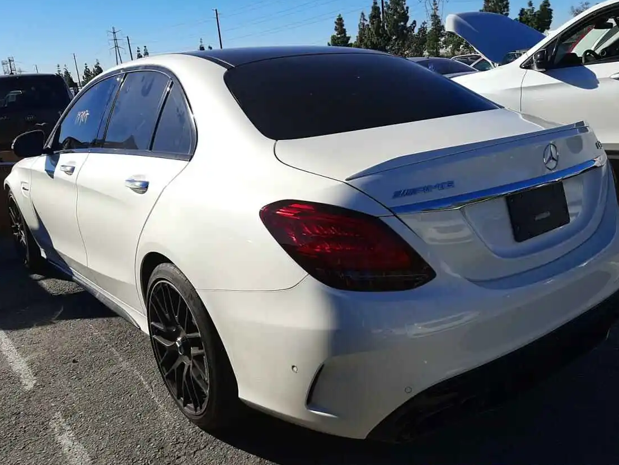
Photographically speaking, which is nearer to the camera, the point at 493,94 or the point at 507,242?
the point at 507,242

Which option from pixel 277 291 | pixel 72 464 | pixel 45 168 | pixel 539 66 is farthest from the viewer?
pixel 539 66

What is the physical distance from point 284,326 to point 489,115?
1343 mm

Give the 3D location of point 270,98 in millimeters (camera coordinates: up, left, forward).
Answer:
(580, 168, 2634)

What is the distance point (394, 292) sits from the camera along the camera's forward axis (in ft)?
6.02

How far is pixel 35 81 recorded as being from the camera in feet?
28.9

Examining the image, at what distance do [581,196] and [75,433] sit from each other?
7.91 feet

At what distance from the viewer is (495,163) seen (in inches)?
80.5

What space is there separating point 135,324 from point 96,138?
1.19 m

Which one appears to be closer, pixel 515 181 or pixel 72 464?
pixel 515 181

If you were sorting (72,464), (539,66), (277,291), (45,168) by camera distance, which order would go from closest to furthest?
(277,291)
(72,464)
(45,168)
(539,66)

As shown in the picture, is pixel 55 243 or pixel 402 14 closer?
pixel 55 243

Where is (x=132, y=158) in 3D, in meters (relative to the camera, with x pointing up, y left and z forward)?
(0.36, 0.88, 3.03)

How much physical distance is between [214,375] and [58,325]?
86.2 inches

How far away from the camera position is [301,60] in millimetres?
3039

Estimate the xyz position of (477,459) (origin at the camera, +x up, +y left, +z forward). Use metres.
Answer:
(-0.88, -0.66, 2.33)

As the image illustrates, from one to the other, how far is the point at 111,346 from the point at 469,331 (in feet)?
8.15

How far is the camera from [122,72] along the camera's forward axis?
3529 mm

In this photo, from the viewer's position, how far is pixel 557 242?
2165 millimetres

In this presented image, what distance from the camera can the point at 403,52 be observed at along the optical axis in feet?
191

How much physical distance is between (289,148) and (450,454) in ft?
4.44

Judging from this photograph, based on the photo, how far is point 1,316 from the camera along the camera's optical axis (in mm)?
4356

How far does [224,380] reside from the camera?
232 centimetres
